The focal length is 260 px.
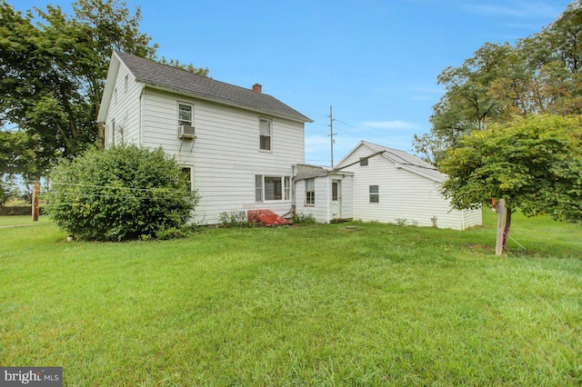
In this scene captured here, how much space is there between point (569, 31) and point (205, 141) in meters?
10.4

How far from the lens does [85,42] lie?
54.6 ft

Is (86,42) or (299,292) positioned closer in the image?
(299,292)

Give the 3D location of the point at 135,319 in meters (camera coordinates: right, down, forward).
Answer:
(-1.78, 1.45, 2.94)

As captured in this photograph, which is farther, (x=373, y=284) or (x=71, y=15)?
(x=71, y=15)

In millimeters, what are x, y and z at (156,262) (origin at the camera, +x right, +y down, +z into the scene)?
(-2737, 1419, 5234)

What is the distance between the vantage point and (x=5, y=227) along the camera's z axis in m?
12.9

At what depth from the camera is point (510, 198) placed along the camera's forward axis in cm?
571

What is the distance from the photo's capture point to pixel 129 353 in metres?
2.33

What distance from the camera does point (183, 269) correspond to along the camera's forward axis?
478 centimetres

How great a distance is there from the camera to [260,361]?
2207mm

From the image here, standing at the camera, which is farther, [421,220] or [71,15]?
[71,15]

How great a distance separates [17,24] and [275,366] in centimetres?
2317

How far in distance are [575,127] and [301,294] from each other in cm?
684

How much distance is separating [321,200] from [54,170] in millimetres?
10048

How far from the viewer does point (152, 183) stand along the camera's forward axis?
801 centimetres

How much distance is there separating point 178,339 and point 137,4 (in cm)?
2366

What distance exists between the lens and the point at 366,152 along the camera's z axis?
14.5 m

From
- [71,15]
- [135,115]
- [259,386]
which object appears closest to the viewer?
[259,386]

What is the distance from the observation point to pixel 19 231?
36.9ft

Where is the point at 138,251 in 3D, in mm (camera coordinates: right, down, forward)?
(-3729, 1414, 6281)

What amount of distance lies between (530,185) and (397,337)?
5385 millimetres

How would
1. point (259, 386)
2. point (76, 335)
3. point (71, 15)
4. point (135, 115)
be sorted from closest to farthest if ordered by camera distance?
point (259, 386) < point (76, 335) < point (135, 115) < point (71, 15)
